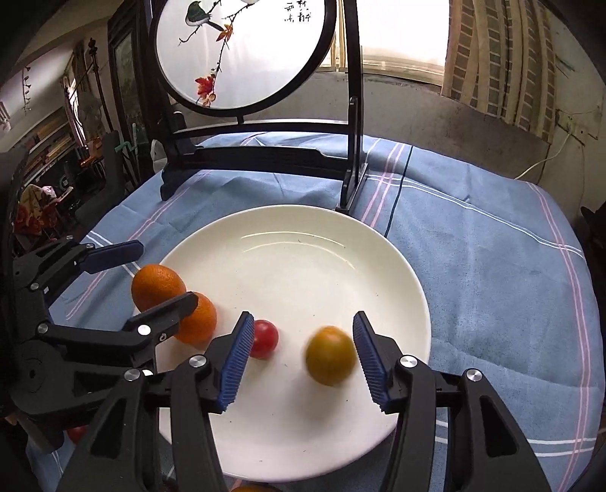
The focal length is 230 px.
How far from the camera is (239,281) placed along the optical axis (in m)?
0.225

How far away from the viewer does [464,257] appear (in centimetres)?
22.6

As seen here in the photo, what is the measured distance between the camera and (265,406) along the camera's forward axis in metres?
0.145

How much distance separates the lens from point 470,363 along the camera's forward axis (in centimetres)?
15.1

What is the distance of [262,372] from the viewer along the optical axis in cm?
16.4

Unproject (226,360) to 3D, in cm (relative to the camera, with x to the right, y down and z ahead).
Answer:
(-2.9, 3.9, 7.9)

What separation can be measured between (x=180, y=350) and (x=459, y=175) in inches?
19.49

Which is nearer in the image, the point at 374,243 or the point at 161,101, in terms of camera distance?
the point at 374,243

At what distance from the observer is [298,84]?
0.231 m

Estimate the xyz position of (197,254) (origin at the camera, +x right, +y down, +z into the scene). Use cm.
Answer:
(-11.5, -0.4, 23.4)

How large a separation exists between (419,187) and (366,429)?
0.334m

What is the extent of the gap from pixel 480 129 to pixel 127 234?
109.7 centimetres

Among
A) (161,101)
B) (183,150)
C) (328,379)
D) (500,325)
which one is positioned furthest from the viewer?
(183,150)

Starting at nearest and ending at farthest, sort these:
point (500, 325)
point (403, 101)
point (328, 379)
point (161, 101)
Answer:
point (328, 379), point (500, 325), point (161, 101), point (403, 101)

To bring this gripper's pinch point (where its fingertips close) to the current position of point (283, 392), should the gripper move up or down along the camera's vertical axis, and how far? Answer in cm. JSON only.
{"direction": "down", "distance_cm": 6.3}

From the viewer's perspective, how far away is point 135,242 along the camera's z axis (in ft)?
0.504

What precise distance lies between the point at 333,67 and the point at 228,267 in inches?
36.06

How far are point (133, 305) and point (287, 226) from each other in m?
0.206

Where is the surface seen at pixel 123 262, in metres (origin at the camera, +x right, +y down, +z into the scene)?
(-0.147, 0.004, 0.147)

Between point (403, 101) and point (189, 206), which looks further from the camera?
point (403, 101)

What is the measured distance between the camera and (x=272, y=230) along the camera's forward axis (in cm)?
25.3

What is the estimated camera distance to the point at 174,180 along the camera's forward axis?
388 mm

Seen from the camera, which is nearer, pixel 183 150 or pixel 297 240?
pixel 297 240

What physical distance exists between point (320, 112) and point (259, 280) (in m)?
0.931

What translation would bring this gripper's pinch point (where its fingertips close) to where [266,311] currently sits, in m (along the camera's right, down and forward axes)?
(-0.035, 0.011, 0.072)

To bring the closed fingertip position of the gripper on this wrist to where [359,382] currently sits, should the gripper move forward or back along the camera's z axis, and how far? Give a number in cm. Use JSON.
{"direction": "forward", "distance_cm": 2.2}

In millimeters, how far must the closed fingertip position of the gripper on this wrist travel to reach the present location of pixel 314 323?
64
